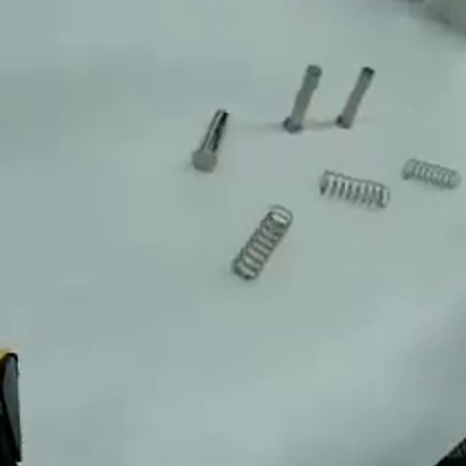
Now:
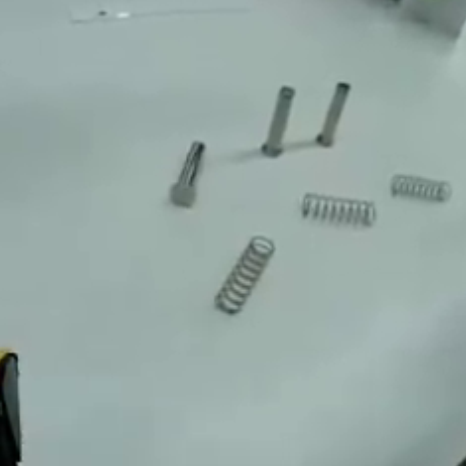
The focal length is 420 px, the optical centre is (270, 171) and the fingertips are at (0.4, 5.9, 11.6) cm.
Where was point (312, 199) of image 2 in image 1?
[330, 176]
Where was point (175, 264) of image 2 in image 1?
[193, 228]
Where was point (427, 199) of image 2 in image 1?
[437, 185]
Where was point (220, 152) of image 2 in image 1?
[243, 122]
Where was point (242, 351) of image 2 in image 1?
[253, 321]
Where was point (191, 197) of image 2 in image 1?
[212, 162]
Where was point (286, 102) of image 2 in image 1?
[312, 80]
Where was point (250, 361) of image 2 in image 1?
[262, 329]
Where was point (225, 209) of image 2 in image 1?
[245, 177]
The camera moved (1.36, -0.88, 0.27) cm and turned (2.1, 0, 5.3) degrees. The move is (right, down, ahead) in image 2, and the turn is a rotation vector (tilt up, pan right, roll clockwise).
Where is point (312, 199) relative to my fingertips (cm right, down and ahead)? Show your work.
Match in image 1: (330, 176)
Lens distortion: small
With the camera's turn undone = (330, 176) rotated by (-2.1, 0, -5.3) degrees = (331, 186)
Parallax in x = 331 - 312 = 19 px
Pixels from centre = 331 - 270 = 61 px
Depth = (focal length * move right - pixels from centre * move ahead) / parallax = (420 * 1.36 - 61 * 0.27) / 19 = (571.2 - 16.47) / 19 = 554.73 / 19 = 29.2 cm
Right of the camera = (x - centre x) * depth / focal length = (312 - 270) * 29.2 / 420 = 2.9 cm
Down from the camera = (y - centre y) * depth / focal length = (199 - 171) * 29.2 / 420 = 1.9 cm
Offset = (right, down, depth) - fingertips = (2.9, 1.9, 29.2) - (0.4, 5.9, 11.6) = (2.5, -4.0, 17.6) cm
Between the fingers? no
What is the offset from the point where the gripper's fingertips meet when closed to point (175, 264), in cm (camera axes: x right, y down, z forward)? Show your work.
Match in image 1: (193, 228)
Lens distortion: small
With the camera's turn undone = (193, 228) rotated by (-2.1, 0, -5.3) degrees = (199, 251)
Parallax in x = 199 - 175 = 24 px
Pixels from centre = 199 - 270 = -71 px
Depth = (focal length * move right - pixels from centre * move ahead) / parallax = (420 * 1.36 - (-71) * 0.27) / 24 = (571.2 - (-19.17)) / 24 = 590.37 / 24 = 24.6 cm
Right of the camera ≈ -5.8 cm
Down from the camera ≈ 5.7 cm
Offset = (right, down, depth) - fingertips = (-5.8, 5.7, 24.6) - (0.4, 5.9, 11.6) = (-6.2, -0.2, 13.0) cm
Between the fingers? no
